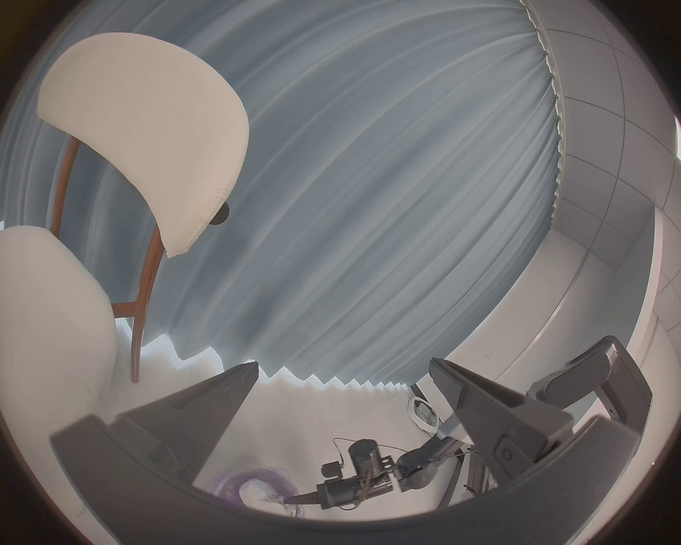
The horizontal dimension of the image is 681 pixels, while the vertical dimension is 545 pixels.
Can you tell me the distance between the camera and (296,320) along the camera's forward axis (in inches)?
28.52

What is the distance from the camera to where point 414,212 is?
24.23 inches

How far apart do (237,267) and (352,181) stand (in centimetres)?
38.4

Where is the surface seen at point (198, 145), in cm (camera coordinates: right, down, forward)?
(-13.4, -12.1, 12.3)

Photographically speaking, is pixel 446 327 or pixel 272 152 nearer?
pixel 272 152

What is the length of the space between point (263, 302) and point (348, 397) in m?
0.975

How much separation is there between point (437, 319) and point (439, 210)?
0.774 metres

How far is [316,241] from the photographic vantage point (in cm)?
53.5

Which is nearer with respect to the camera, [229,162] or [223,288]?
[229,162]

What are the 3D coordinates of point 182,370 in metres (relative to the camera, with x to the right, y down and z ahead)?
(-0.605, 0.374, 0.512)

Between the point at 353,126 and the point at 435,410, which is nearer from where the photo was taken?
the point at 353,126

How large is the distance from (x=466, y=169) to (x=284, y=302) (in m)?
0.831

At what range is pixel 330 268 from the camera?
0.528 meters

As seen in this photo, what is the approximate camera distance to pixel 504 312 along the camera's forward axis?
1.567 meters

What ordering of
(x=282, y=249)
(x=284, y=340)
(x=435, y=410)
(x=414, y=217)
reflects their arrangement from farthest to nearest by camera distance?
(x=435, y=410), (x=284, y=340), (x=414, y=217), (x=282, y=249)

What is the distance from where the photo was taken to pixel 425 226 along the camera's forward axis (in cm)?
62.5

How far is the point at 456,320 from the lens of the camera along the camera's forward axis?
4.139ft

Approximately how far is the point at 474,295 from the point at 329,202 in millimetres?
1244

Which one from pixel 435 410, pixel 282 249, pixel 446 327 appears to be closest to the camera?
pixel 282 249

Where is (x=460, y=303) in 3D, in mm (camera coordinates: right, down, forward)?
(833, 210, 1124)

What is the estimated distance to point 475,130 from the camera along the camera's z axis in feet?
1.676

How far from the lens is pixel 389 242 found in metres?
0.648

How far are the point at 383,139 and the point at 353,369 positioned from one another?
1.167 m
